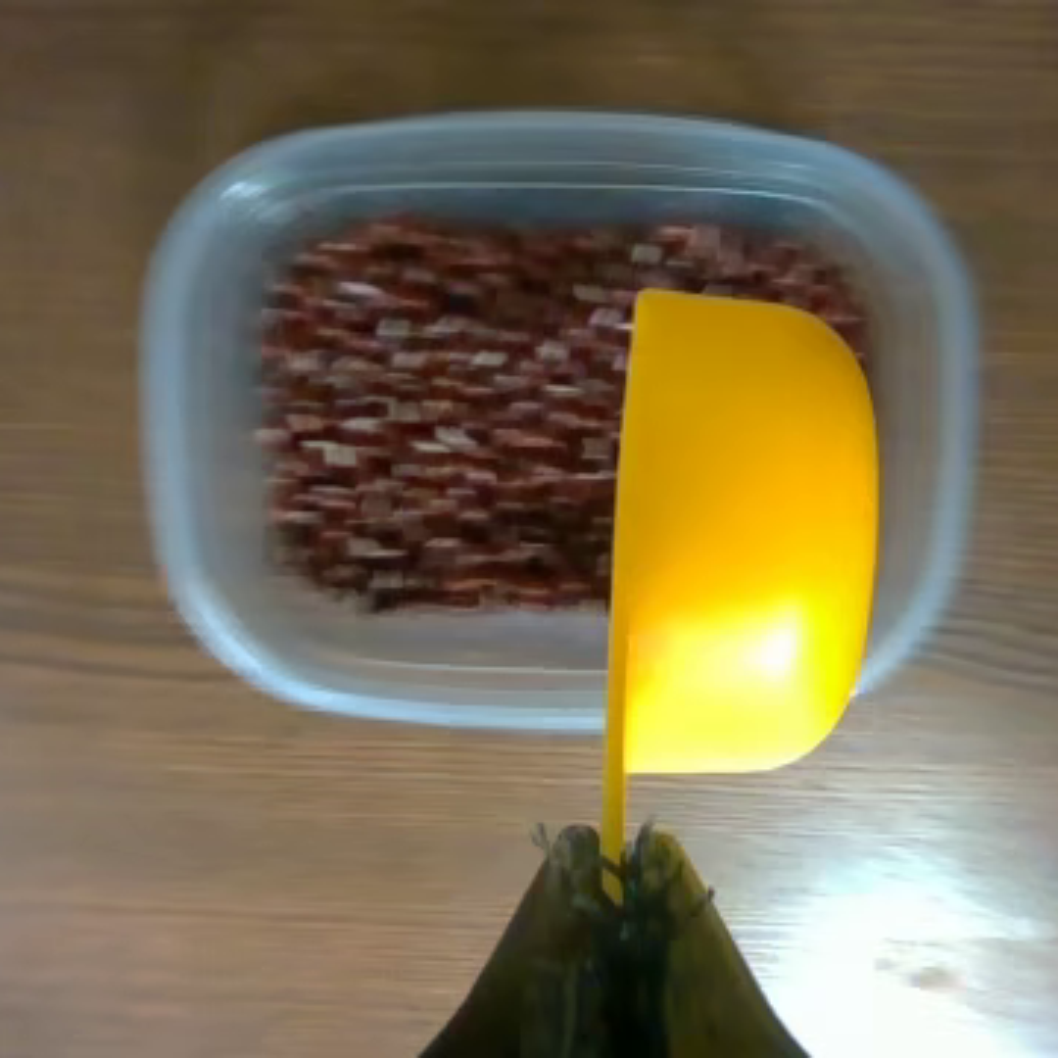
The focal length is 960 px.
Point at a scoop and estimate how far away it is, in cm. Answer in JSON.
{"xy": [745, 524], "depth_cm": 10.1}
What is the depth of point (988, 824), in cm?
27.9
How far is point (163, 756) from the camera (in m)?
0.271
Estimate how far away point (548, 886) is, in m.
0.078
